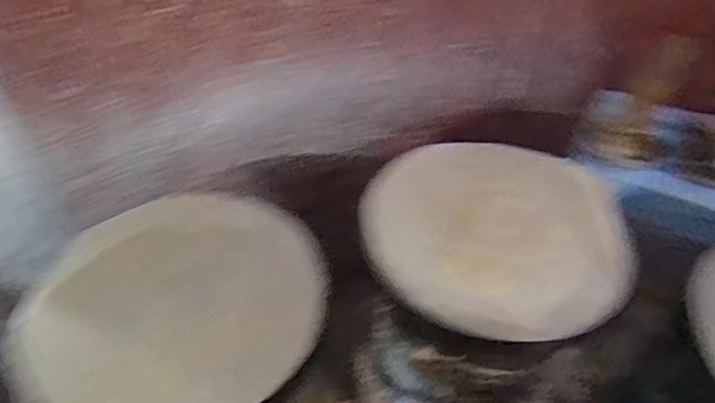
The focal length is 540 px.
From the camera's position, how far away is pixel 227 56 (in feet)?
3.42

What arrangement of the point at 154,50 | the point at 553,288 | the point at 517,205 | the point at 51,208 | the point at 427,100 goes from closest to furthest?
the point at 553,288 → the point at 517,205 → the point at 154,50 → the point at 51,208 → the point at 427,100

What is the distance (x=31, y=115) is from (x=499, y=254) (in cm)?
84.8

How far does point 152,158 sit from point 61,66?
0.851 ft

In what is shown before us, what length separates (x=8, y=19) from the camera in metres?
0.82

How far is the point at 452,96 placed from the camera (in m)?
1.33

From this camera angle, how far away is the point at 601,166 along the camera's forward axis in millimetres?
1062

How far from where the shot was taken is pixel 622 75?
140.9 centimetres

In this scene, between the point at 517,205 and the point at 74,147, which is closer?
the point at 517,205

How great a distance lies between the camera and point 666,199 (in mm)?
1023

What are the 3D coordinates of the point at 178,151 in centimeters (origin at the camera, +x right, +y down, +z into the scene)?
(-37.2, -10.4, 112.9)

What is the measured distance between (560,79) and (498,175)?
2.044ft

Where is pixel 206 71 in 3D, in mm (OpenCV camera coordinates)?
(-290, -250, 1050)

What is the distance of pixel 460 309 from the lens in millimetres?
745

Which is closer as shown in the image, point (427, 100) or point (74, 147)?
point (74, 147)

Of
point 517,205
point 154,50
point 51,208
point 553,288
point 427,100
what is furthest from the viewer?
point 427,100

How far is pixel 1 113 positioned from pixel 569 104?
129.3cm

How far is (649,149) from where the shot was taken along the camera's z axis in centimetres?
102.4

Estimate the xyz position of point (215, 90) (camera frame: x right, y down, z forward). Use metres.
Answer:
(-0.283, -0.222, 1.087)

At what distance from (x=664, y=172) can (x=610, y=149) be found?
10.3 centimetres

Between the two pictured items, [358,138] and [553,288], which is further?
[358,138]

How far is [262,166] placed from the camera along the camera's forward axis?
4.025ft

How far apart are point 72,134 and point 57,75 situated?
0.485ft
